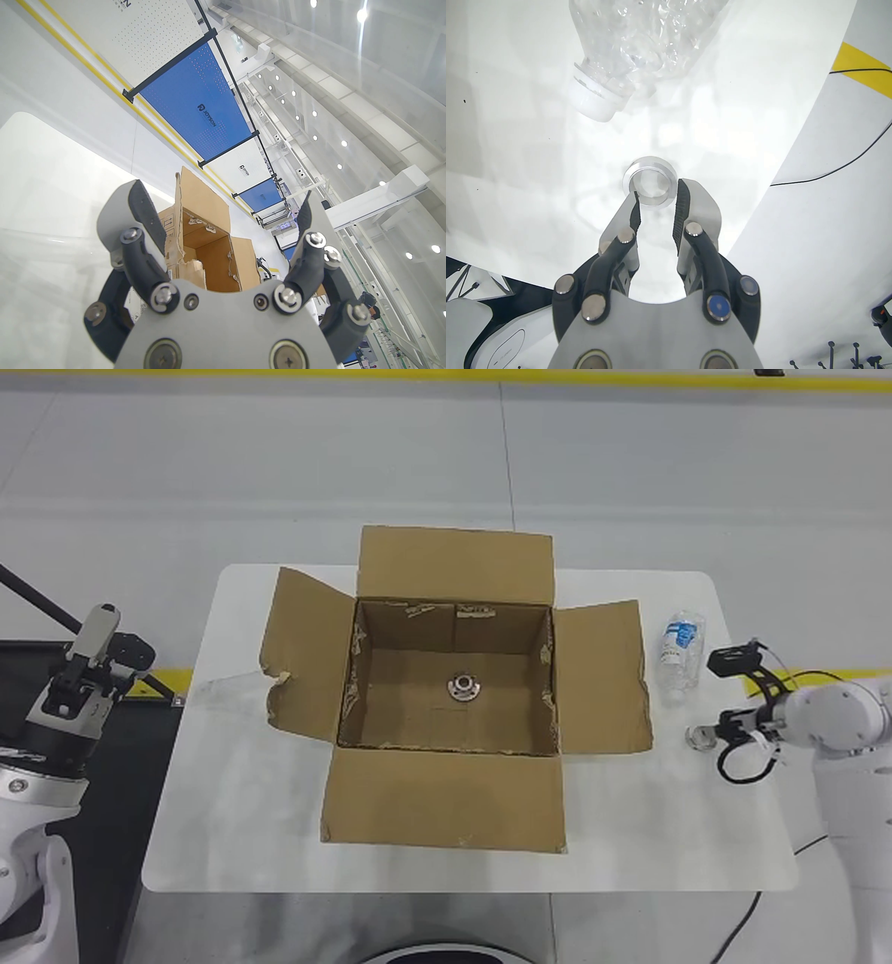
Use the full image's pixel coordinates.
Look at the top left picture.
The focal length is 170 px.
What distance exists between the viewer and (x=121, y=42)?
1.547 meters

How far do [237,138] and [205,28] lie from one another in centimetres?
145.3

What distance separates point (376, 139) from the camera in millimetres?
5896

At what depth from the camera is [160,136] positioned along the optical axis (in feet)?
7.254

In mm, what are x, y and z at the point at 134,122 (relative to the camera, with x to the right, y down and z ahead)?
(-1023, -684, 1798)

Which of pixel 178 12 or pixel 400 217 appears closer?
pixel 178 12

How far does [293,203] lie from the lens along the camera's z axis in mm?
6342

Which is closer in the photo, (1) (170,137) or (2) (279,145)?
(1) (170,137)

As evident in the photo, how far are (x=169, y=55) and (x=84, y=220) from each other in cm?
200.3

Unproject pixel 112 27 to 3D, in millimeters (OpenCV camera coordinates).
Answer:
(-1085, -1482, 1435)

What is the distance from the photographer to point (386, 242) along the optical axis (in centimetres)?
606.4

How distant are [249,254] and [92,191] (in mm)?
567

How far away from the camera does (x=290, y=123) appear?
7.707 m

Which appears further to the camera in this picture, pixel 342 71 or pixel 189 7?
pixel 342 71

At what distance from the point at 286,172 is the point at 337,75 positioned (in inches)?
172.58

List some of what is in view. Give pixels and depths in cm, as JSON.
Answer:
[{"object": "box", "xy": [205, 240], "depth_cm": 61.9}]

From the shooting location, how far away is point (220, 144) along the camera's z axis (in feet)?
9.067

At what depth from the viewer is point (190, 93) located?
80.88 inches
